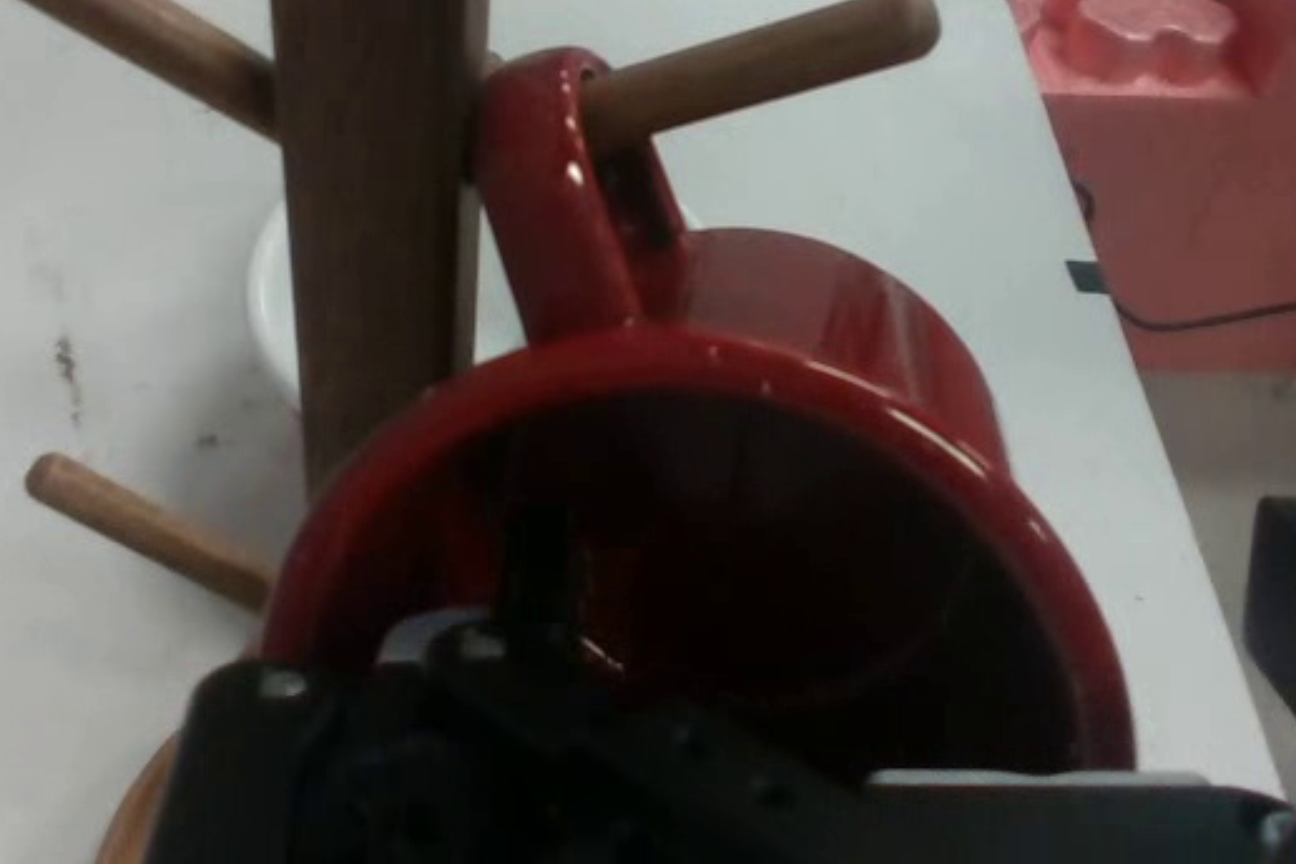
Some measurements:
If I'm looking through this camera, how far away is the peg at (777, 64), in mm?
roughly 183 mm
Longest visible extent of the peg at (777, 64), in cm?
roughly 4.5 cm
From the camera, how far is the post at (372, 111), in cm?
roughly 18.2 cm
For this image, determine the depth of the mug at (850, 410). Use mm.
roughly 165 mm
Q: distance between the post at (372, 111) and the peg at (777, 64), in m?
roughly 0.049 m
